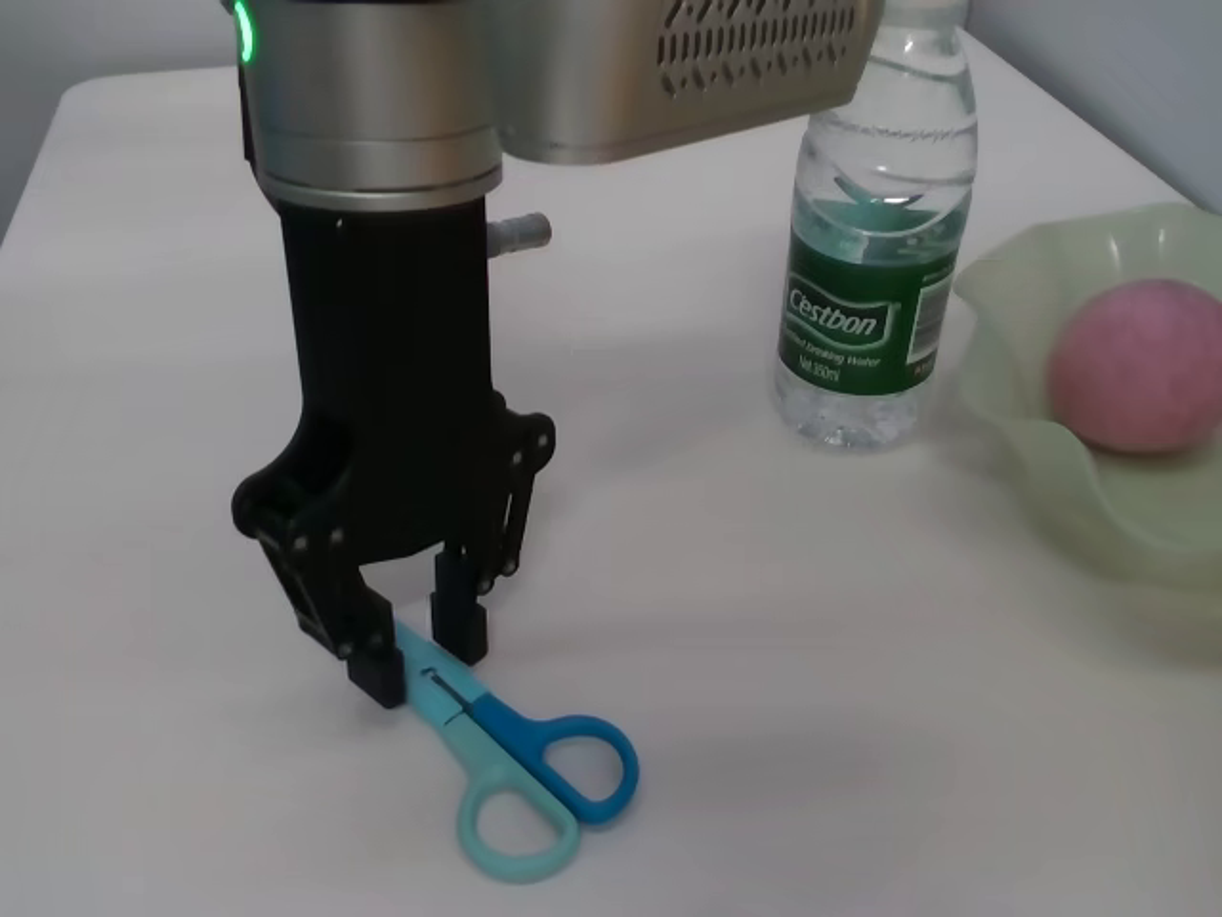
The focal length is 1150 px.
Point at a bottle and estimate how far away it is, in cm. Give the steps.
Pixel: (867, 247)
Edges: (792, 210), (962, 233)
Apparent span = √((962 - 792)² + (233 - 210)²) = 172 px
True span ≈ 5.8 cm
Depth = focal length · true span / apparent span = 1150 · 5.8 / 172 = 38.8 cm
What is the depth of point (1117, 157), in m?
0.66
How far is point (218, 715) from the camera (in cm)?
34.6
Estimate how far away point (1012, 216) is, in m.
0.60
